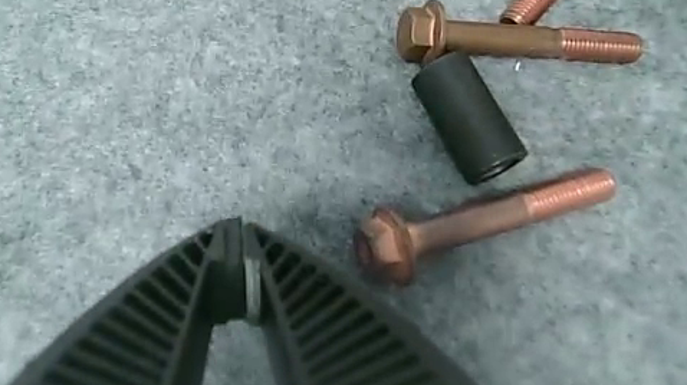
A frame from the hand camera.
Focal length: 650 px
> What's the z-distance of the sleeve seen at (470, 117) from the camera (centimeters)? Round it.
It's 18 centimeters away.
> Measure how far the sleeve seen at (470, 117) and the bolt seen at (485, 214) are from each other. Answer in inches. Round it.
It comes to 1 inch.
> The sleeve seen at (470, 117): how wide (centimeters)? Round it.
That'd be about 2 centimeters.
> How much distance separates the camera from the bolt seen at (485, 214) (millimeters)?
Somewhere near 170 millimeters.
